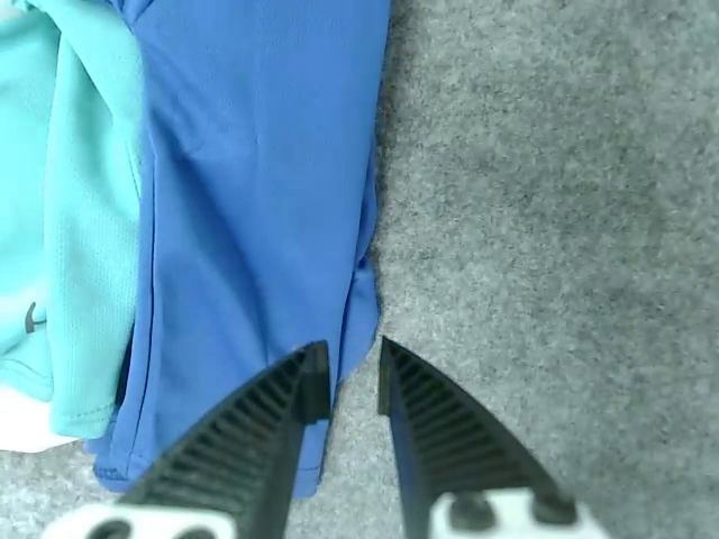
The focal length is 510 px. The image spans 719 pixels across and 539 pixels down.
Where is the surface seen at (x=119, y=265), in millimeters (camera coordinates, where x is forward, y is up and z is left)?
(178, 2, 84)

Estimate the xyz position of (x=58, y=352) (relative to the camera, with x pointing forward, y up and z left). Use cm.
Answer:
(18.1, -2.9, 10.7)

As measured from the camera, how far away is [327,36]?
0.172 metres

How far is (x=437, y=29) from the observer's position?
0.725 feet

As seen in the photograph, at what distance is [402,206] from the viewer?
233 mm

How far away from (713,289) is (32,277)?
0.945 feet

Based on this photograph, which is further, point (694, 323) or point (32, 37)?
point (694, 323)

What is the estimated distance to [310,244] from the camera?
19.6 centimetres

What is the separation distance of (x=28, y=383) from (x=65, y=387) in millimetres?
50

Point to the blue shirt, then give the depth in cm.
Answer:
[260,191], 18.1 cm

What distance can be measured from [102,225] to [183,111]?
0.046 meters

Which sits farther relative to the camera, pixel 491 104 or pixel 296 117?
pixel 491 104

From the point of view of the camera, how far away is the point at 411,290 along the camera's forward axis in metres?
0.239

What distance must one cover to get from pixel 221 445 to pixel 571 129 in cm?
20.3

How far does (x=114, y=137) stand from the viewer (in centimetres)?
16.7

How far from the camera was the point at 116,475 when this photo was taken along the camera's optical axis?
22.8 cm

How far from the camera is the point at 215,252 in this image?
18.1 cm

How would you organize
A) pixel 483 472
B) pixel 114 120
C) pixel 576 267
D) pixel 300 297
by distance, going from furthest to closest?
pixel 576 267 > pixel 300 297 > pixel 114 120 > pixel 483 472
